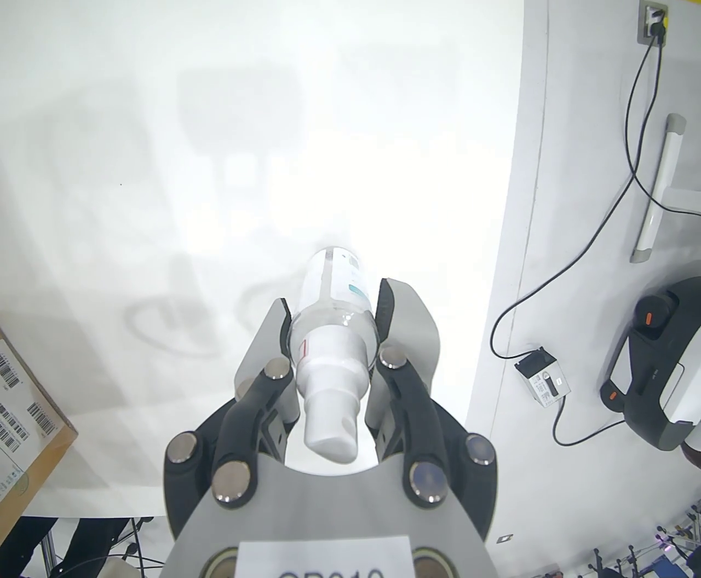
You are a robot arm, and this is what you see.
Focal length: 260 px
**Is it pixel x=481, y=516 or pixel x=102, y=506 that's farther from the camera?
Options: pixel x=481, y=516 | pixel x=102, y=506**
pixel x=102, y=506

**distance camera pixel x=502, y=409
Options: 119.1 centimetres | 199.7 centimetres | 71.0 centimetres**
119.1 centimetres

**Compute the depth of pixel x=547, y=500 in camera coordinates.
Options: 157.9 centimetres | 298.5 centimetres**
157.9 centimetres

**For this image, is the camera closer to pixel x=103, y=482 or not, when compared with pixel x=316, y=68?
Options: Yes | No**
No

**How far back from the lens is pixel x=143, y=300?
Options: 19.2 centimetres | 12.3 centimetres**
19.2 centimetres

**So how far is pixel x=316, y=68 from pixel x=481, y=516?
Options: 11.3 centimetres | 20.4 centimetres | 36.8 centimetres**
20.4 centimetres

